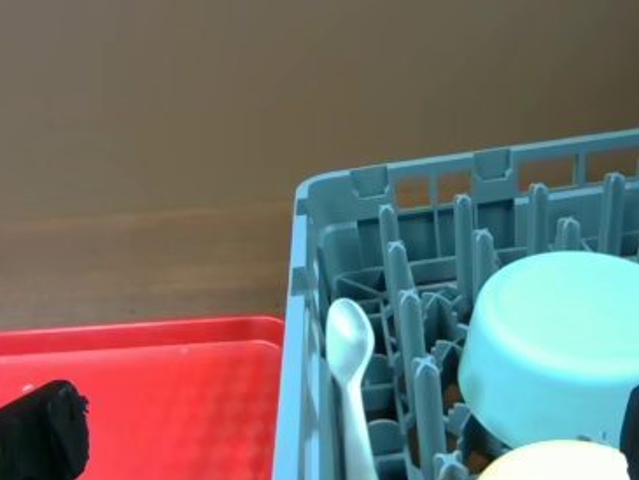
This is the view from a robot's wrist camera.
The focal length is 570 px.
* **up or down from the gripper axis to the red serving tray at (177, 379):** down
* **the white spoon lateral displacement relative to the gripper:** 0.004 m to the left
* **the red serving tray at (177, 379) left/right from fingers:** 0.124 m to the left
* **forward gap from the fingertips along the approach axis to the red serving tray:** 0.234 m
